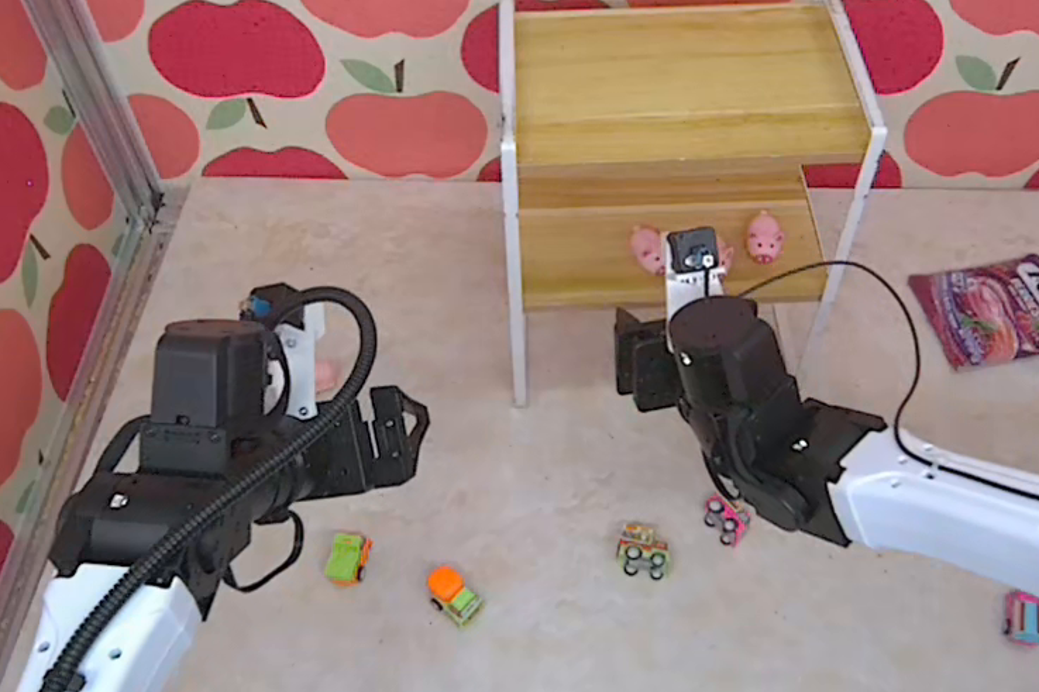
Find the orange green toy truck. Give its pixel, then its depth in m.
(447, 588), 0.892 m
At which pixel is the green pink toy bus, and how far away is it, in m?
(639, 551), 0.918 m
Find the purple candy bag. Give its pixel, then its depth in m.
(1017, 306), 1.089 m
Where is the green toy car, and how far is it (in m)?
(347, 564), 0.918 m
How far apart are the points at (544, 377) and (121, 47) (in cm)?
57.5
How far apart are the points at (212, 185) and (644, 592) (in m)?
0.727
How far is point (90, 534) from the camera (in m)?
0.516
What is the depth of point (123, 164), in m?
1.213
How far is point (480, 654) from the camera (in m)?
0.891
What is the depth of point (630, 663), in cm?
88.8
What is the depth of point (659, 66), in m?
0.867
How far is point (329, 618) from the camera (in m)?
0.910
